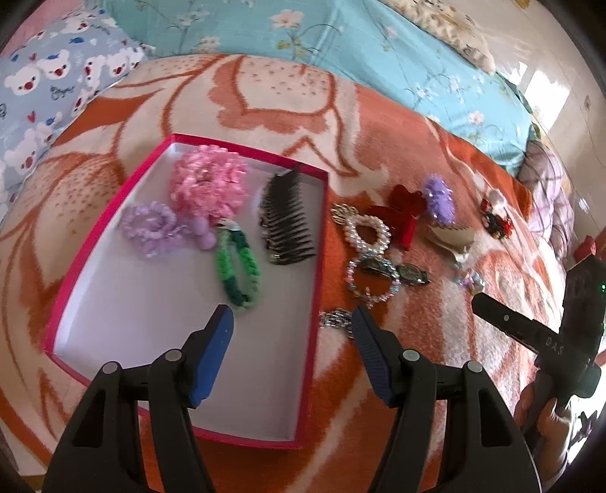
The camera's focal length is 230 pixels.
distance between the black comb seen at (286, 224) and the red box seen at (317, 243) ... 0.04 metres
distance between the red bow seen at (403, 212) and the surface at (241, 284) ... 0.24 metres
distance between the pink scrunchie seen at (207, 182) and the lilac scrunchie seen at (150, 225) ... 0.07 metres
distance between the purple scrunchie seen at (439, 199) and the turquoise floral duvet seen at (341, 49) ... 0.38 metres
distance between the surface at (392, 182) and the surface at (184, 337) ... 0.37 metres
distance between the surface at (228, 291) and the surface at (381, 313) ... 0.16 metres
